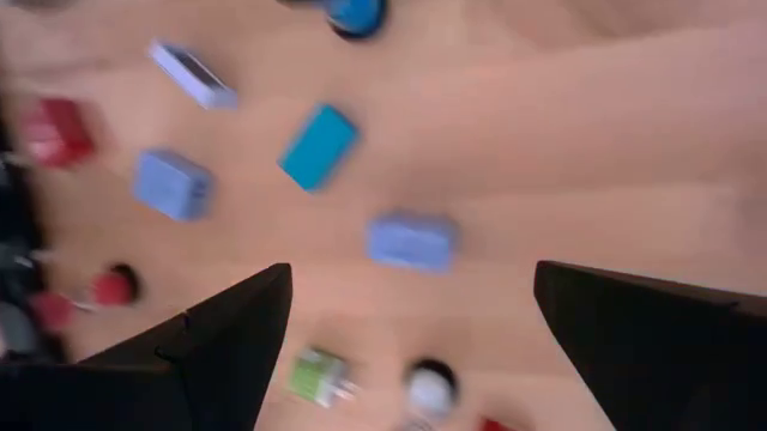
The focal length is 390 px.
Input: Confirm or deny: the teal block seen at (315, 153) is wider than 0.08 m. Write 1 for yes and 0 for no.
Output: 0
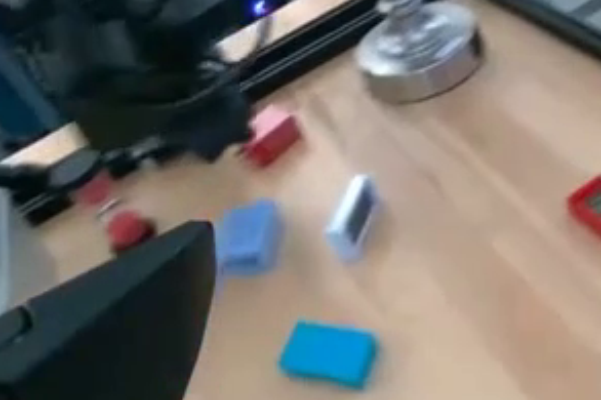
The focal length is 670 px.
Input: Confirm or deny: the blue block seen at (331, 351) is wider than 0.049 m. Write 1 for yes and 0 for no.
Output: 0
